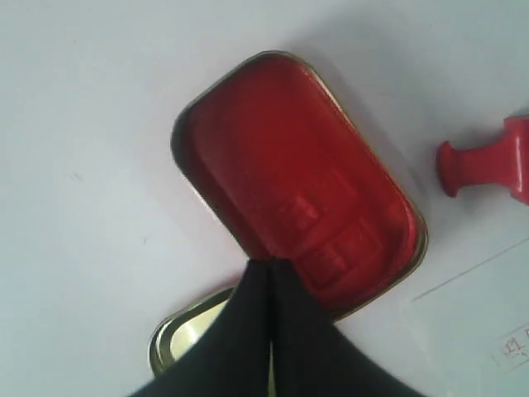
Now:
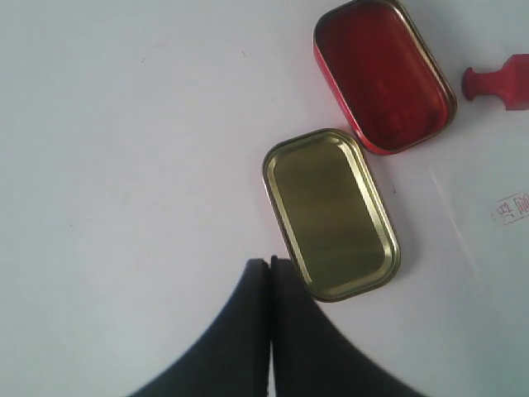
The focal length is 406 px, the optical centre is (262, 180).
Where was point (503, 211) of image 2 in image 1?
[510, 350]
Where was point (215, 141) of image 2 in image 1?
[75, 320]
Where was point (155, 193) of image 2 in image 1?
out of view
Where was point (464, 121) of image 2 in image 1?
[445, 224]
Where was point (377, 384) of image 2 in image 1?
on the gripper
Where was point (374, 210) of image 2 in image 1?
hidden
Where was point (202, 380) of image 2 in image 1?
on the gripper
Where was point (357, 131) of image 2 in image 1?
hidden
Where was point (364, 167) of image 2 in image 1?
hidden
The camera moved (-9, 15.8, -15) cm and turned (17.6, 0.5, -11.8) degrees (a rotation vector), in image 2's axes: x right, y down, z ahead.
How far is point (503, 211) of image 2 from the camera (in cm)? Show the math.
Match in image 1: (510, 350)
Lens distortion: small
Corrected for the turn = (510, 350) rotated by (-17.6, -0.5, 11.8) degrees = (499, 586)
Parallax in y = 586 - 211 = 375 px
Pixels from centre = 586 - 180 = 406 px
Depth = (focal length * move down - pixels from centre * move ahead) / parallax = (406 * 15.8 - 406 * (-15)) / 375 = (6414.8 - (-6090)) / 375 = 12504.8 / 375 = 33.3 cm
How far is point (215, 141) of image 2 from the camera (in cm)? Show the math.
Match in image 1: (75, 320)
Lens distortion: small
Corrected for the turn = (75, 320) rotated by (-17.6, -0.5, 11.8) degrees = (-2, 429)
Parallax in y = 429 - 141 = 288 px
Pixels from centre = 429 - 180 = 249 px
Depth = (focal length * move down - pixels from centre * move ahead) / parallax = (406 * 15.8 - 249 * (-15)) / 288 = (6414.8 - (-3735)) / 288 = 10149.8 / 288 = 35.2 cm
